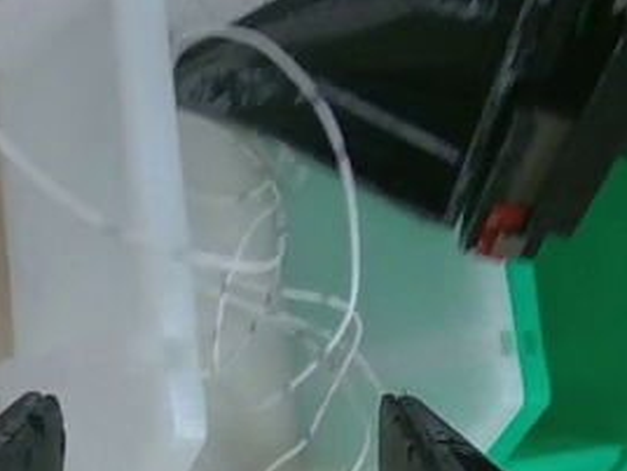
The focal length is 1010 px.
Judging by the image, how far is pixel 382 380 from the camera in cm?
29.5

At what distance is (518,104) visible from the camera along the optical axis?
21.3 centimetres

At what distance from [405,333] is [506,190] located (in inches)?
2.94

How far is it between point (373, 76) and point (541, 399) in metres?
0.104

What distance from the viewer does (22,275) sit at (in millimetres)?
241

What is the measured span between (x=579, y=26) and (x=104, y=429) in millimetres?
125

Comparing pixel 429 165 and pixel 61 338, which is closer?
pixel 61 338

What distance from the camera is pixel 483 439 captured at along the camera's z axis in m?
0.279

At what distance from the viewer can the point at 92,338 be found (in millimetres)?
212

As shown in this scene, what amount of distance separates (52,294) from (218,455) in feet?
0.301

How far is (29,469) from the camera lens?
0.376 feet

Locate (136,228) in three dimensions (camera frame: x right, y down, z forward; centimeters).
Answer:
(-3.6, -0.1, 20.2)

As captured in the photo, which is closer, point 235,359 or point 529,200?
point 529,200

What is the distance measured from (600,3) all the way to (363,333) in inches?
5.12

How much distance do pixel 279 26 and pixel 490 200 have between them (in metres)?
0.063

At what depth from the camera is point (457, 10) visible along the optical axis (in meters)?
0.213

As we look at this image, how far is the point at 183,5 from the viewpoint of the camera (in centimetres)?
27.2

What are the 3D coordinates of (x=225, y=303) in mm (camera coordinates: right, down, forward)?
(-28, 21, 310)

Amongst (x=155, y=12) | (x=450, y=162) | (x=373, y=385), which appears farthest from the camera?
(x=373, y=385)

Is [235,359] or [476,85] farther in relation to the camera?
[235,359]

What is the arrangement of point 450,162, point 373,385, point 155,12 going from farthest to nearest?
point 373,385, point 450,162, point 155,12

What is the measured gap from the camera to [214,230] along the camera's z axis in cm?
31.3

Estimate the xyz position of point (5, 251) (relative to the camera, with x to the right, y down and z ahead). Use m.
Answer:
(-0.082, 0.004, 0.263)
